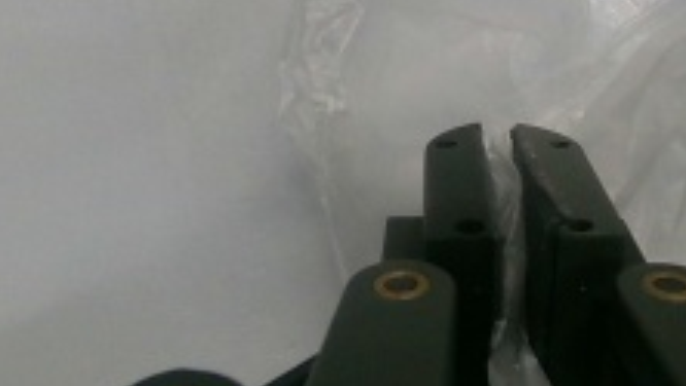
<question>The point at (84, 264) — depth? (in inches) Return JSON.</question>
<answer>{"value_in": 4.5}</answer>
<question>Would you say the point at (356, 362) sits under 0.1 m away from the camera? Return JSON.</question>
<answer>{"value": true}</answer>
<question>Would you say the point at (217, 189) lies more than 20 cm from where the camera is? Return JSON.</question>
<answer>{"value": false}</answer>
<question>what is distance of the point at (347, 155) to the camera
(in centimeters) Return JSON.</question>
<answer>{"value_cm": 11.1}</answer>
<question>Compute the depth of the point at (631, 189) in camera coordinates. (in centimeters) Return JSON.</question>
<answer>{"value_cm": 11.7}</answer>
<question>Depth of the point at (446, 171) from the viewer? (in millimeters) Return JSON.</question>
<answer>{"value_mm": 93}</answer>
